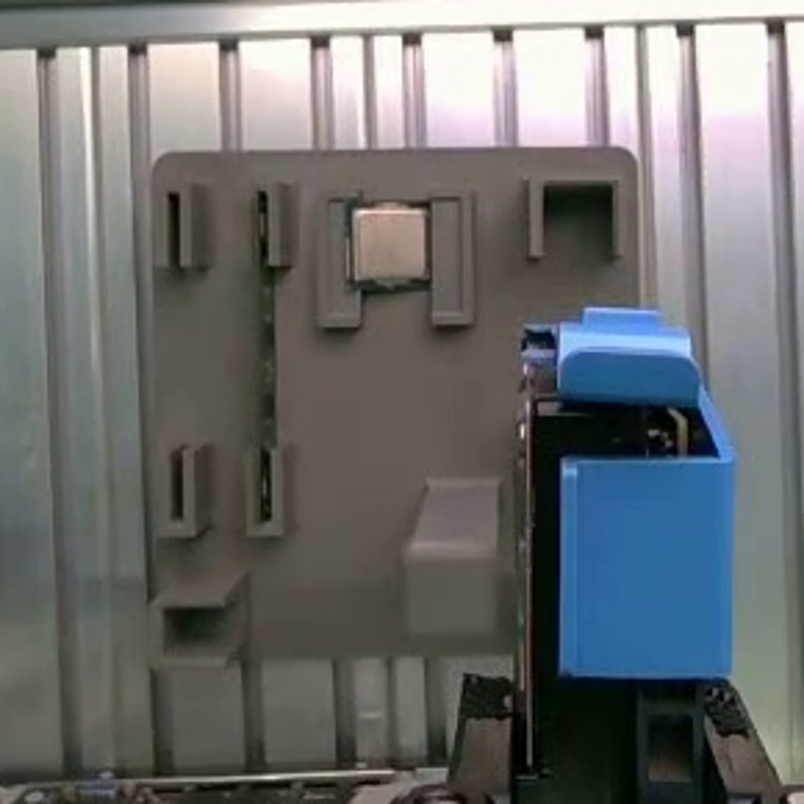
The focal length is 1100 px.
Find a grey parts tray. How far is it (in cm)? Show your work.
Pixel: (342, 303)
Endpoints: (393, 153), (393, 655)
Size in pixels = 655 - 153 = 502 px
True size ≈ 21.4 cm
Distance from the camera = focal length * true size / size in pixels = 1100 * 21.4 / 502 = 46.9 cm
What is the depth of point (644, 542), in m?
0.121
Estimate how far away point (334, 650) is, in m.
0.466
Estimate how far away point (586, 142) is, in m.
0.475
